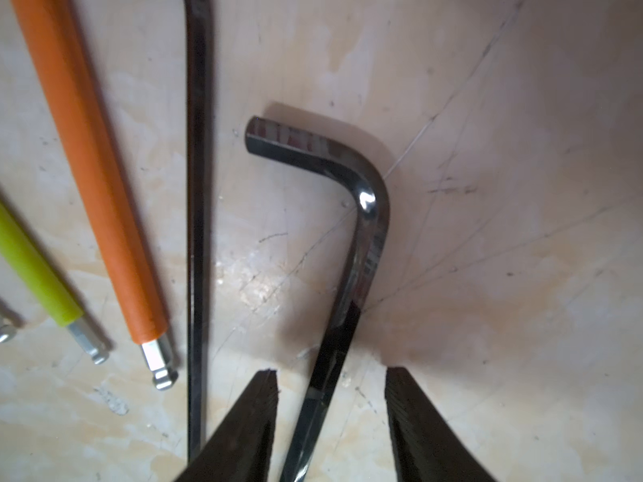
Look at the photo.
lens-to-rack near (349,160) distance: Rack not visible.
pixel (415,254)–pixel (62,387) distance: 15.6 centimetres.
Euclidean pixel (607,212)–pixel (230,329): 13.3 centimetres.
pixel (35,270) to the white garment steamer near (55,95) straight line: White garment steamer not found.
